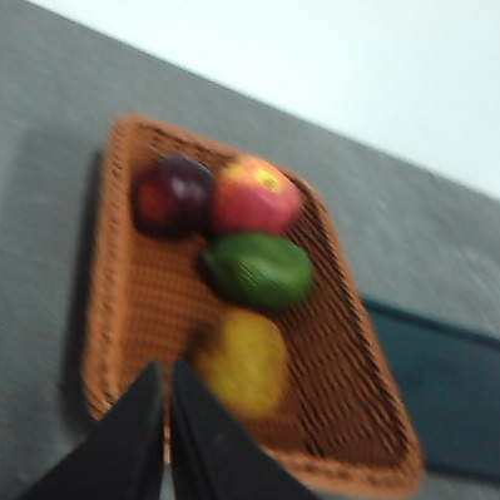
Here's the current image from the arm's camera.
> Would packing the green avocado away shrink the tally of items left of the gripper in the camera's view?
no
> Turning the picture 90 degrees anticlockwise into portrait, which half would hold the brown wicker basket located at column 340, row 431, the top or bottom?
top
